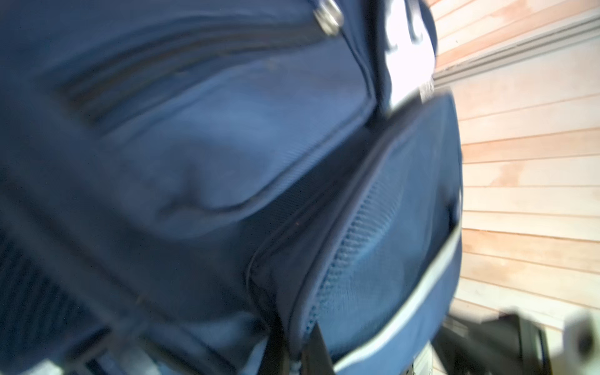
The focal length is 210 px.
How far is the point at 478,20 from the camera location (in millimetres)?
488

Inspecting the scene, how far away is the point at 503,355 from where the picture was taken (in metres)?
0.177

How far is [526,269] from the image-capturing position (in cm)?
55.2

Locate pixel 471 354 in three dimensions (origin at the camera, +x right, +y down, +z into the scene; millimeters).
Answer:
(154, 131, 181)

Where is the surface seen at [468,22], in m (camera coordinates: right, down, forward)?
(0.411, -0.375, 0.494)

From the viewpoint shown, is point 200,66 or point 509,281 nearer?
point 200,66

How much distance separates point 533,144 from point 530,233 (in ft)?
0.719

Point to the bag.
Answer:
(227,146)

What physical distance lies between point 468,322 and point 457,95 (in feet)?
2.314

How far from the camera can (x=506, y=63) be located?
57.5 centimetres

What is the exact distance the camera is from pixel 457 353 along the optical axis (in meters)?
0.191

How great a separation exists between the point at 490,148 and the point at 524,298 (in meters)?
0.387

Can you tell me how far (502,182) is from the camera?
1.929 feet

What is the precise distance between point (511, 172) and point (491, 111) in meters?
0.173

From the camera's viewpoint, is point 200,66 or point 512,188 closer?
point 200,66

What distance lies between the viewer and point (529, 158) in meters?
0.554

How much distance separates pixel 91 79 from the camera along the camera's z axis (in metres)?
0.049
